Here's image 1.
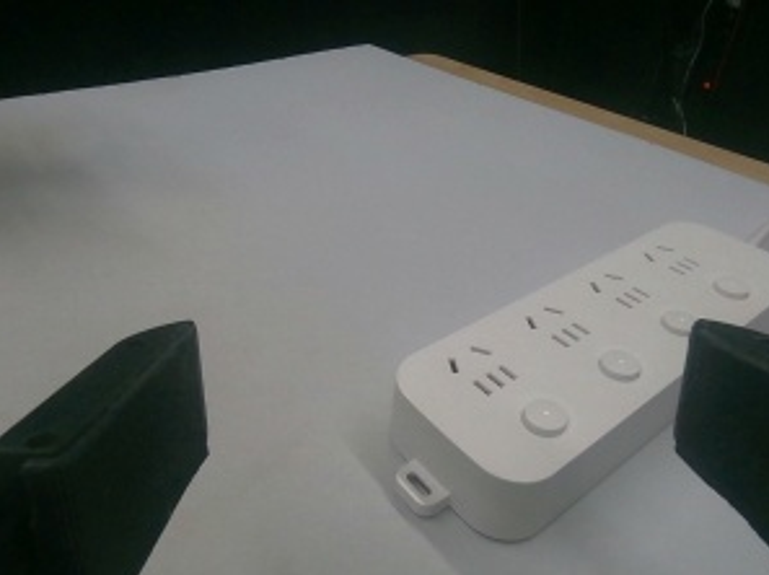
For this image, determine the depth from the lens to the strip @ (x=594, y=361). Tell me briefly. It's roughly 0.207 m from the lens.
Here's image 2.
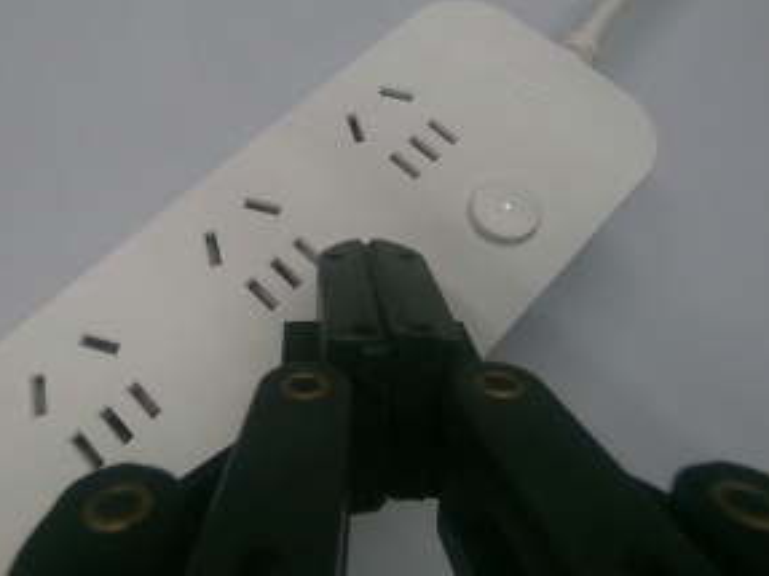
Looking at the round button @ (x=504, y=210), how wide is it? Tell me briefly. About 0.014 m across.
